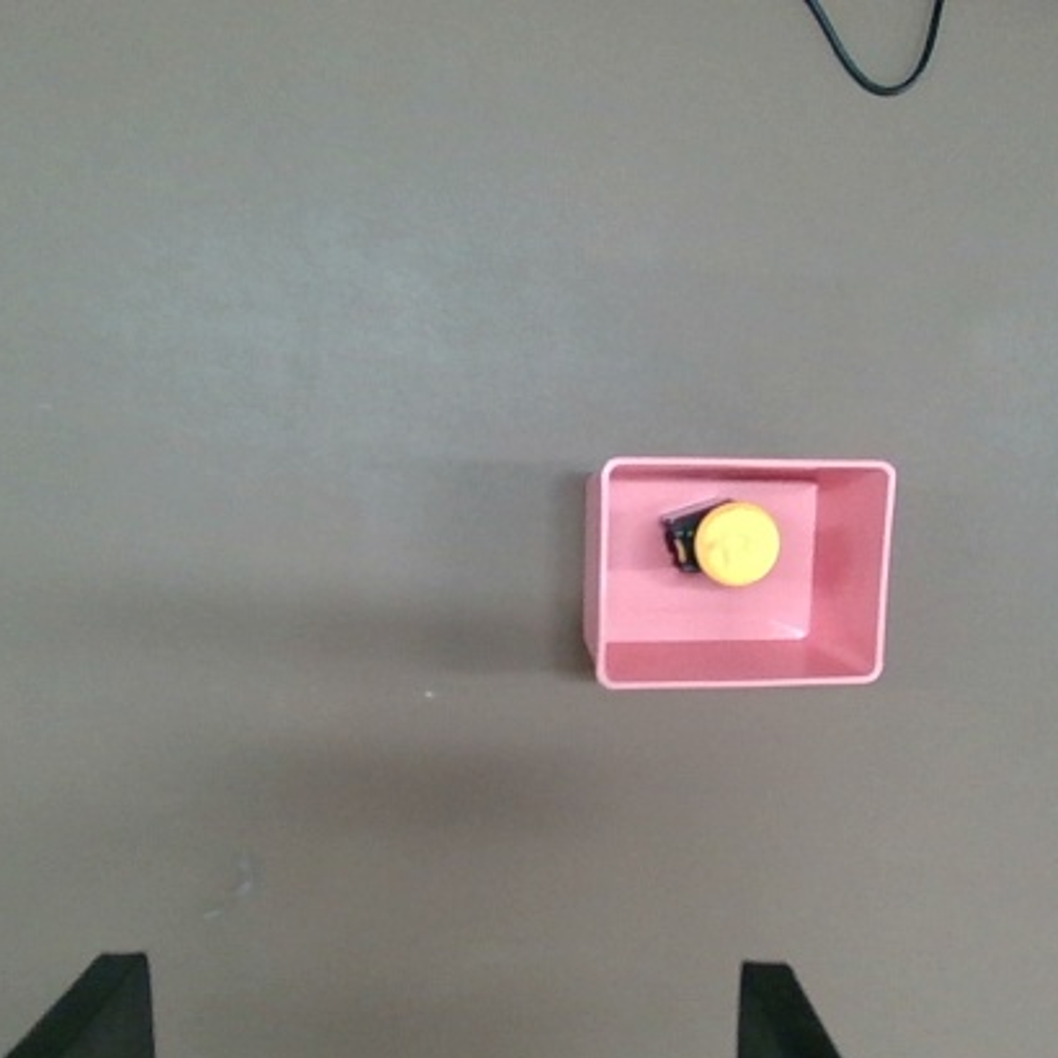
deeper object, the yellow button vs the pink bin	The pink bin
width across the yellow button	3.9 cm
